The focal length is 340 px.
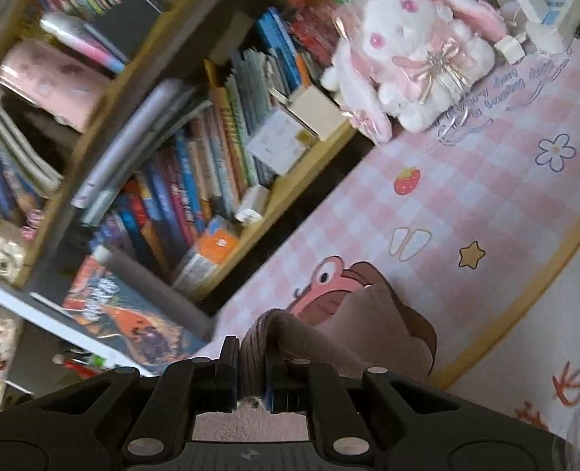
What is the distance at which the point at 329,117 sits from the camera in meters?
0.479

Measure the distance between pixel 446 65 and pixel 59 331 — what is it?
2.390ft

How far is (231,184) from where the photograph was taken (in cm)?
55.6

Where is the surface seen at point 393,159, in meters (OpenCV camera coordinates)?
(0.129, -0.095, 0.414)

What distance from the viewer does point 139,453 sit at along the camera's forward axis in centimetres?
4.8

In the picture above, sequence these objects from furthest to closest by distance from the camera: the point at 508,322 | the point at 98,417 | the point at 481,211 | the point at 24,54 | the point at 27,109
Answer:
the point at 27,109 > the point at 24,54 > the point at 481,211 > the point at 508,322 > the point at 98,417

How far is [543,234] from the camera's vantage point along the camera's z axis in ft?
0.701

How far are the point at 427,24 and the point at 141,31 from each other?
331mm

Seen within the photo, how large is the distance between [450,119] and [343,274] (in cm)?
22.1

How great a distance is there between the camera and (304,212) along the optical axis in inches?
21.23

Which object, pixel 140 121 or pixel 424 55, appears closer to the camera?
pixel 424 55

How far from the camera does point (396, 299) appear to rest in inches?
11.78

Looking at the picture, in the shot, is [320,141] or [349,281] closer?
[349,281]

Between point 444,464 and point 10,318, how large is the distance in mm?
745

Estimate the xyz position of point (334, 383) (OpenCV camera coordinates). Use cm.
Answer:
(1.2, 3.6, 8.0)

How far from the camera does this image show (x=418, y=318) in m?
0.270

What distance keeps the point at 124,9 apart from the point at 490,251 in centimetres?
46.3

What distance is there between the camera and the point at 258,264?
55.4cm

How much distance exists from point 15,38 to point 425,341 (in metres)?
0.631

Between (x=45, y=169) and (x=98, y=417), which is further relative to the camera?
(x=45, y=169)

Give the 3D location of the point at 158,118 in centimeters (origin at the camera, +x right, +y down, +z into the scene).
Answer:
(-17.0, -15.8, 42.3)

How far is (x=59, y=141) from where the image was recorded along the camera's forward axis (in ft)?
1.399

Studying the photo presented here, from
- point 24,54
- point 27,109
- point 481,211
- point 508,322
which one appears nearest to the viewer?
point 508,322
